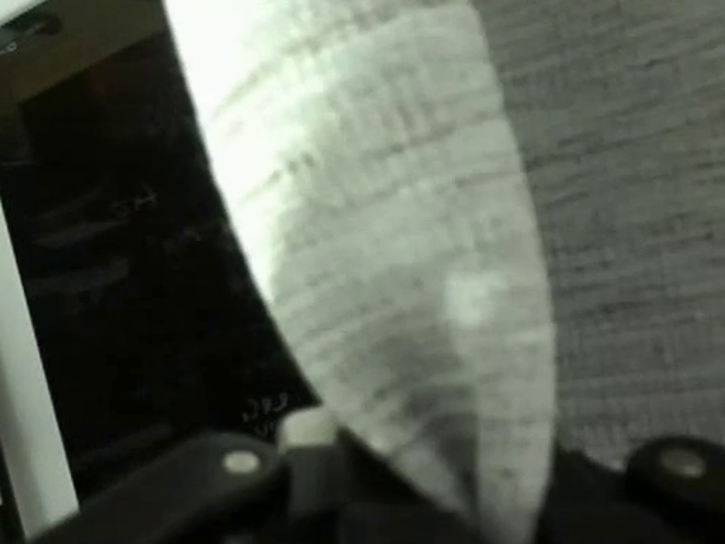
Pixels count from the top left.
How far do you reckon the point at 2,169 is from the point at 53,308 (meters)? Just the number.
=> 0.27
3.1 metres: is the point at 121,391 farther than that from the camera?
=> no
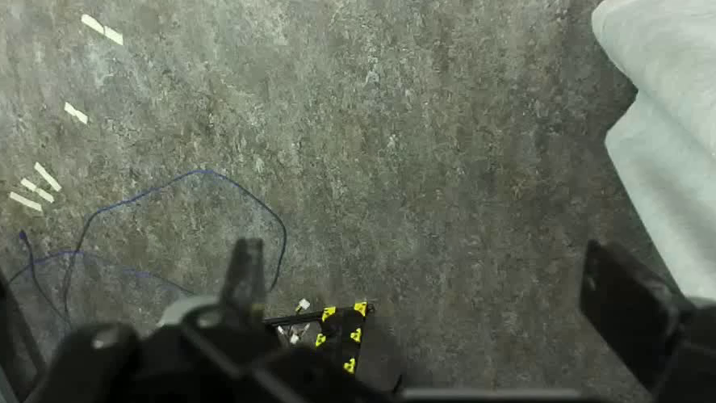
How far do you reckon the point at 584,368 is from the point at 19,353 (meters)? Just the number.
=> 2.04
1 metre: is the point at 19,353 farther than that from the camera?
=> yes
